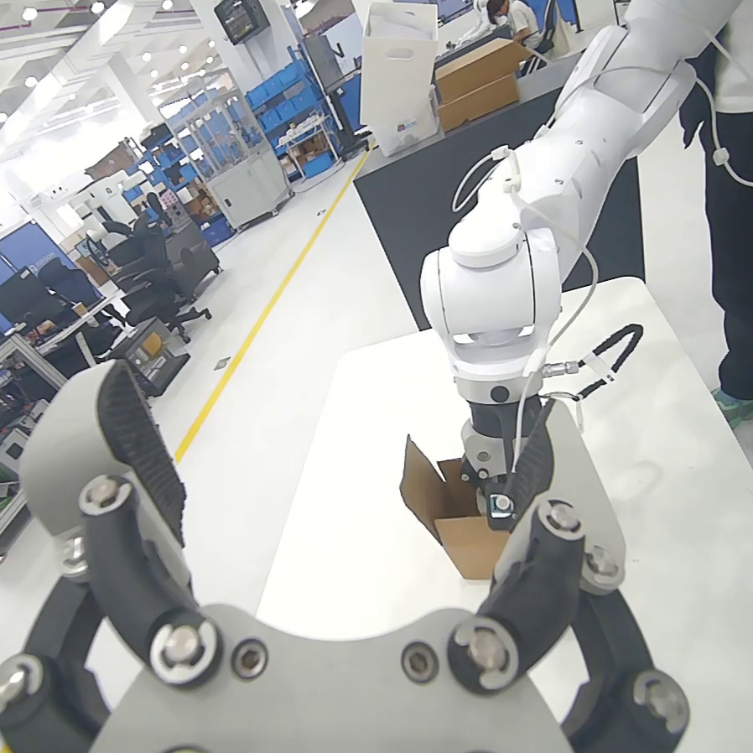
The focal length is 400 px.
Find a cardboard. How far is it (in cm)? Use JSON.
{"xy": [454, 112], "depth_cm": 107.7}
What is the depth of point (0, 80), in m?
6.048
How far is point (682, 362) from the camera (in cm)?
51.6
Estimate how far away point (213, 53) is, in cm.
667.8
